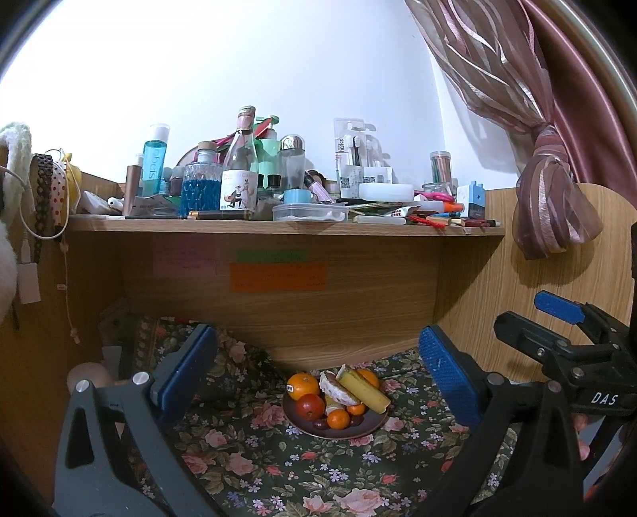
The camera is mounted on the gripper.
Can you measure the dark plate at (368,428) to the spot at pixel (363,350), in cm?
around 26.7 centimeters
Tell me how far into the scene the spot at pixel (357,282) sits, measured from the camera. In cm, please.
around 55.8 centimeters
Looking at this photo, what's the depth of the banana at (363,389), in cm?
around 36.5 centimeters
14 centimeters — is the red fruit at (309,406) closer than that to the camera?
no
At what distance from the camera does the peeled citrus at (337,392) appear, in cm?
around 37.1 centimeters
How far into the scene is the dark plate at (368,428), counting from the camera, in cm?
around 32.1 centimeters
Estimate the distance between the camera and the wooden shelf at (279,229). In cm, please.
around 28.6 centimeters
What distance is the spot at pixel (172,190) from the camera at, in cm?
around 37.0 centimeters
